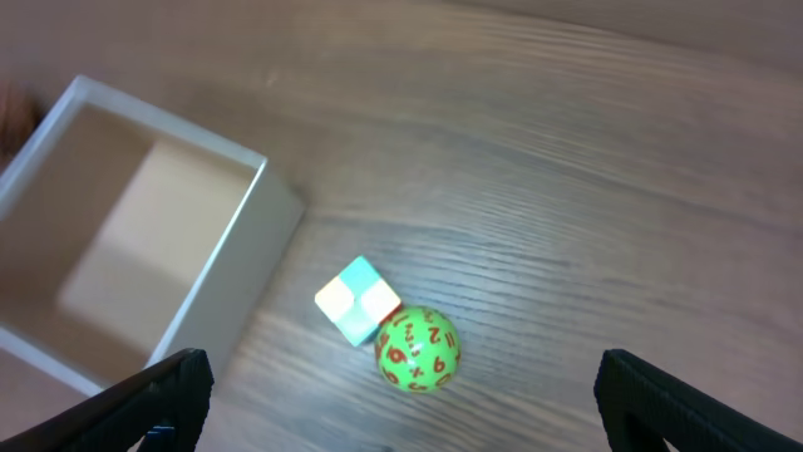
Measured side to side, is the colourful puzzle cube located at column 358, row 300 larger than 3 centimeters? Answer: Yes.
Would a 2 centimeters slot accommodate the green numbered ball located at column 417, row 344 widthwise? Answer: No.
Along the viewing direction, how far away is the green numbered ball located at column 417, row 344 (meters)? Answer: 0.290
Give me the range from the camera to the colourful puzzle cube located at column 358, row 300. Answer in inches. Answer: 12.5
